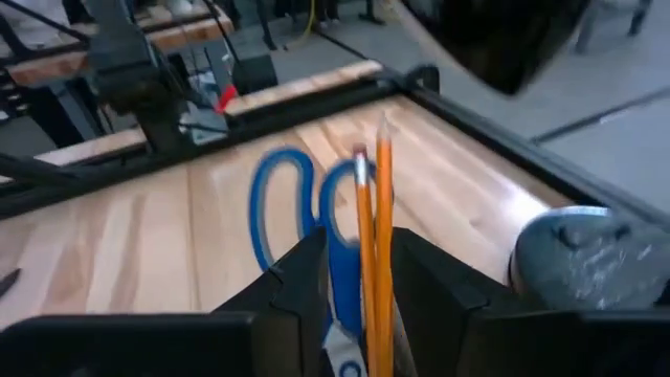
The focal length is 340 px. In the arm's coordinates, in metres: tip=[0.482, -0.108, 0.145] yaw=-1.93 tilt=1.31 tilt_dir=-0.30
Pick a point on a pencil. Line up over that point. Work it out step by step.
Pencil: at (363, 203)
Spot straight below the gripper: (387, 355)
Gap right in the image ~ 0.000 m
Gap up in the image ~ 0.047 m
Image right, in the arm's axes = (cos(yaw), sin(yaw)) = (cos(-1.93), sin(-1.93)) = (-0.352, -0.936)
Image up, in the arm's axes = (-sin(yaw), cos(yaw)) = (0.936, -0.352)
Move = gap right * image right + gap up * image up = 0.000 * (-0.352, -0.936) + 0.047 * (0.936, -0.352) = (0.044, -0.017) m
Target = tip + move = (0.482, -0.108) + (0.044, -0.017) = (0.526, -0.125) m
Distance to move = sqrt(0.044**2 + (-0.017)**2) = 0.047 m
Lined up before the move (within 0.02 m)? 0.047 >= 0.02, so no
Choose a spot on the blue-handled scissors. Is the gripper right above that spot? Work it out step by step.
Blue-handled scissors: at (342, 249)
Spot straight below the gripper: (387, 355)
Gap right in the image ~ -0.014 m
Gap up in the image ~ 0.037 m
Image right, in the arm's axes = (cos(yaw), sin(yaw)) = (cos(-1.93), sin(-1.93)) = (-0.352, -0.936)
Image up, in the arm's axes = (-sin(yaw), cos(yaw)) = (0.936, -0.352)
Move = gap right * image right + gap up * image up = -0.014 * (-0.352, -0.936) + 0.037 * (0.936, -0.352) = (0.040, 0.000) m
Target = tip + move = (0.482, -0.108) + (0.040, 0.000) = (0.522, -0.108) m
Distance to move = sqrt(0.040**2 + 0.000**2) = 0.040 m
Lined up (within 0.02 m)? 0.040 >= 0.02, so no
